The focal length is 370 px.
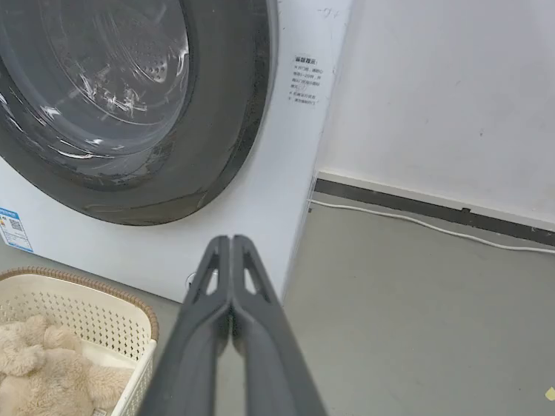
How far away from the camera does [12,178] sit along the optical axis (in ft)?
1.891

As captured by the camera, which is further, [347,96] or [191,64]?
[347,96]

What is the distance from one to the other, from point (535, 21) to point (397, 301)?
0.604 metres

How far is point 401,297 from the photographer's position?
807mm

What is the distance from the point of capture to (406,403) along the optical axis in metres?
0.616

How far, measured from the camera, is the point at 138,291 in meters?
0.685

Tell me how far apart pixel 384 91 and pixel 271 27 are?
62.3 cm

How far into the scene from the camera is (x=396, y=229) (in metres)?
1.003

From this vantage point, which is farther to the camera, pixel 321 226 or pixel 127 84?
pixel 321 226

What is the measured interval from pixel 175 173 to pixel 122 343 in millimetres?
320

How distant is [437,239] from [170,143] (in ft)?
2.578

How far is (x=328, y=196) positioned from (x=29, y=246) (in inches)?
30.31

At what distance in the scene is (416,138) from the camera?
0.939m

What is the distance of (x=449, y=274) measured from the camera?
88.6cm

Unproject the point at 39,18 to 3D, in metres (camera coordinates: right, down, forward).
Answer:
(-0.320, -0.259, 0.455)

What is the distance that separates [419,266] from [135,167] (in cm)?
69.7

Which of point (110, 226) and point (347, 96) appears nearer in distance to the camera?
point (110, 226)

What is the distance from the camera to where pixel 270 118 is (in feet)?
1.366

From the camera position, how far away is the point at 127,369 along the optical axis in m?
0.513

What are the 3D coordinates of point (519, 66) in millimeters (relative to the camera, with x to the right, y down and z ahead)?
(487, -287, 816)

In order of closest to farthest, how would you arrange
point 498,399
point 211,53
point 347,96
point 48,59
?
1. point 211,53
2. point 48,59
3. point 498,399
4. point 347,96

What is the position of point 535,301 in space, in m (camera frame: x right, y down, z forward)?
(0.551, 0.203, 0.847)

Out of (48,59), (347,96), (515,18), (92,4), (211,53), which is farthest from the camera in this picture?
(347,96)
